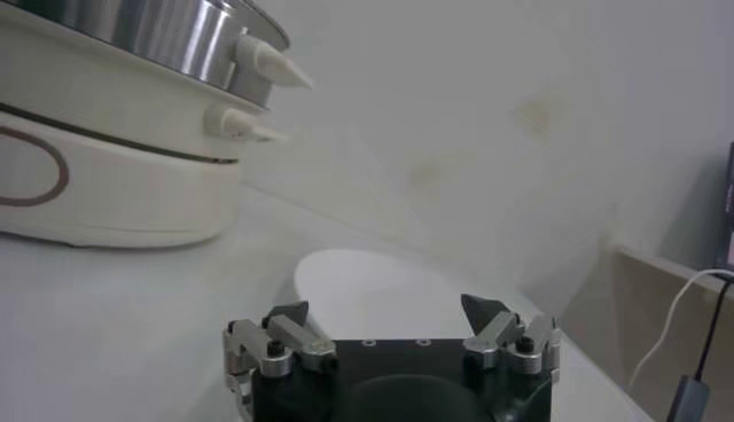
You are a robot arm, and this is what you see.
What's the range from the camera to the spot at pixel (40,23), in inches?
I'd say 8.9 inches.

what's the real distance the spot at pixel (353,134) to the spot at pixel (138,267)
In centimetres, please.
They're about 47.8 centimetres apart.

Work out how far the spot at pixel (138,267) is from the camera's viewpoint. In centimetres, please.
30.0 centimetres from the camera.

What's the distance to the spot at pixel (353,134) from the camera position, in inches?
27.9 inches.

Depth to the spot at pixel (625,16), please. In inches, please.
About 26.3 inches from the camera.

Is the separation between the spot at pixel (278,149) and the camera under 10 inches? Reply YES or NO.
NO

